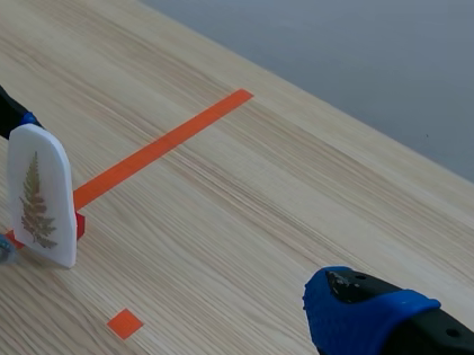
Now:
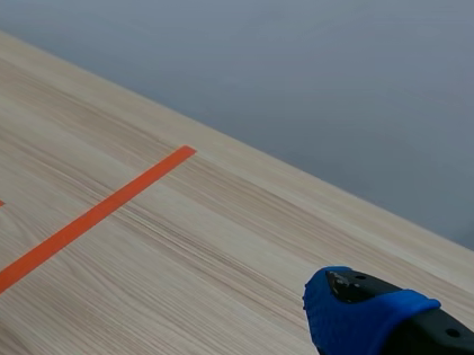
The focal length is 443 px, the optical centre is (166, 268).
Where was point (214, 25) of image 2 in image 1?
out of view
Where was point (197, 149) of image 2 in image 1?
[255, 94]
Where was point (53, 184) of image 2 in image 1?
[100, 121]
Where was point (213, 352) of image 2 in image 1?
[267, 312]
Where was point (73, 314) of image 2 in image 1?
[120, 261]
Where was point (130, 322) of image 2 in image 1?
[179, 274]
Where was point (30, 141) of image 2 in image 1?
[77, 73]
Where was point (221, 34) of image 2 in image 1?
out of view
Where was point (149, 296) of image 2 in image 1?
[200, 248]
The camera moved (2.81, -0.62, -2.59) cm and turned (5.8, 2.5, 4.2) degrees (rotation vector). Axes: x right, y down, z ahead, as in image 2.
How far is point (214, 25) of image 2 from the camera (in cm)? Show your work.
In image 1: out of view, so can't triangulate
Estimated depth ≈ 90.7 cm
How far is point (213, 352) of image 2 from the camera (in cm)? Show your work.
In image 1: (267, 312)
Lens distortion: small
Corrected for the turn = (267, 312) rotated by (-5.8, -2.5, -4.2) degrees = (253, 350)
Disparity in x = 253 − 213 = 40 px
Pixels from centre = 253 − 166 = 87 px
Depth = (focal length × move right − pixels from centre × move ahead) ÷ disparity = (443 × 2.81 − 87 × (-2.59)) ÷ 40 = (1244.83 − (-225.33)) ÷ 40 = 1470.16 ÷ 40 = 36.8 cm
